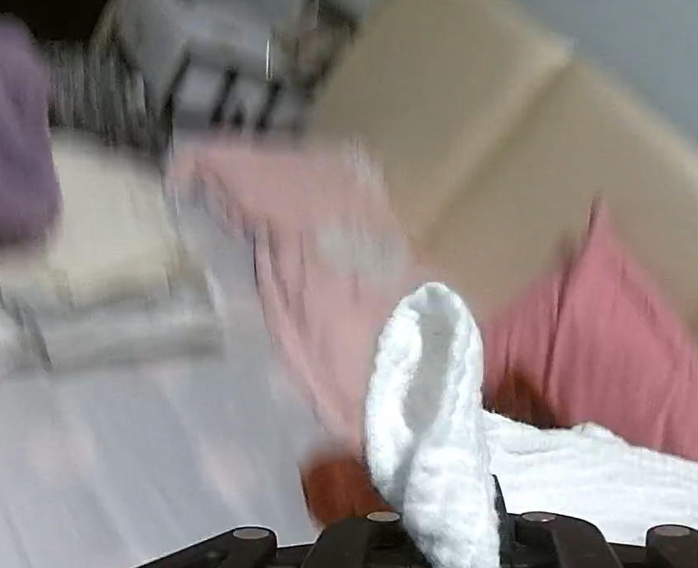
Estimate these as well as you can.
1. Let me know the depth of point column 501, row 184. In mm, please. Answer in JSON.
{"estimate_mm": 1031}
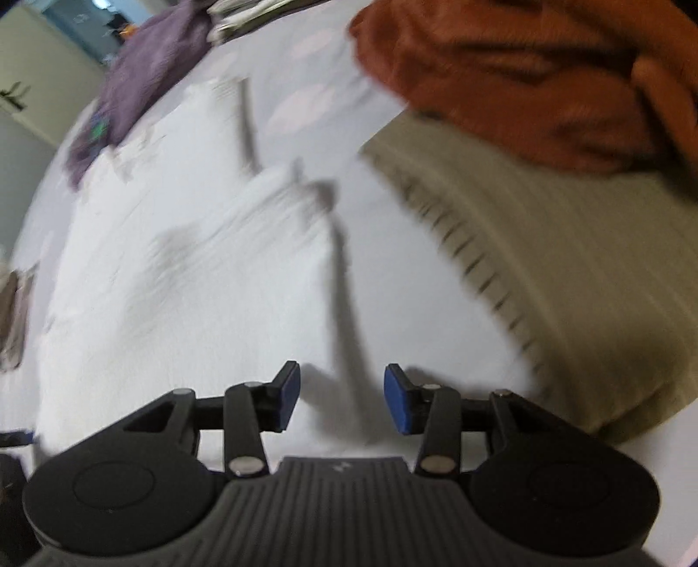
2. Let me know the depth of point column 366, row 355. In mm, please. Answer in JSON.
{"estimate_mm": 193}
